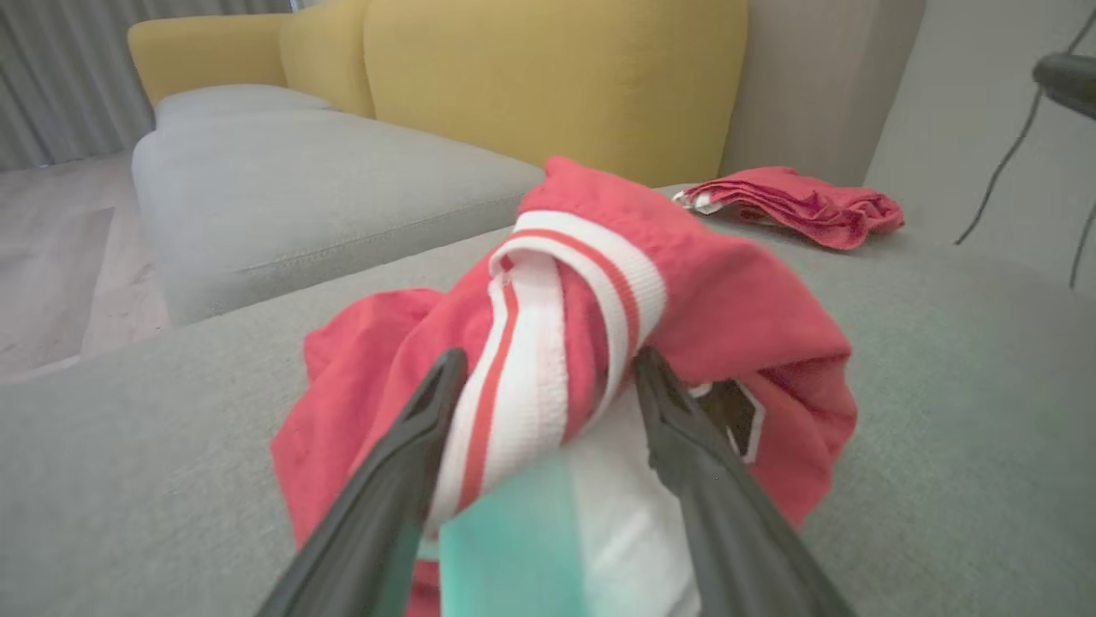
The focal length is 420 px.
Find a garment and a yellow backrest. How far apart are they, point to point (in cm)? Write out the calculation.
Garment: at (766, 195), depth ≈ 36.3 cm
Yellow backrest: at (587, 80), depth ≈ 65.8 cm
Offset across the image ≈ 30.4 cm
Depth offset = 65.8 - 36.3 = 29.5 cm
Distance = √(offset across the image² + depth offset²) = √(30.4² + 29.5²) = 42.4 cm
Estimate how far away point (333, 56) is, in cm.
146.5
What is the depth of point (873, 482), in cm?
17.0
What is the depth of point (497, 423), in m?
0.084
